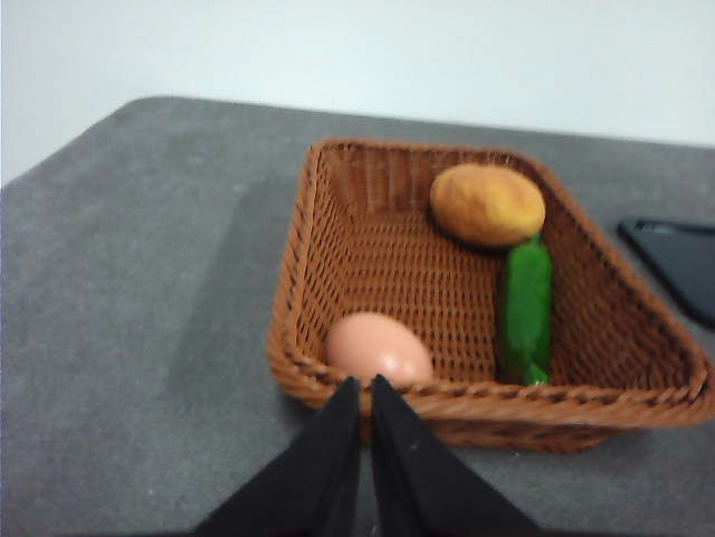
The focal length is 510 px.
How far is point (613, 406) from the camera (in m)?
0.200
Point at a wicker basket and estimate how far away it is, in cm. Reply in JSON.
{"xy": [303, 281], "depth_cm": 25.7}
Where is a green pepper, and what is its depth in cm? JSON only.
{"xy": [525, 303], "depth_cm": 29.7}
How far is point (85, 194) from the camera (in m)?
0.443
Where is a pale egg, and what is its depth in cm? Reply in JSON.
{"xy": [379, 348], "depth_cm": 23.6}
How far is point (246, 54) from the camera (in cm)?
66.8
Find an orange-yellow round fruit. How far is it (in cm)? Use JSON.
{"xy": [488, 204], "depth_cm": 35.1}
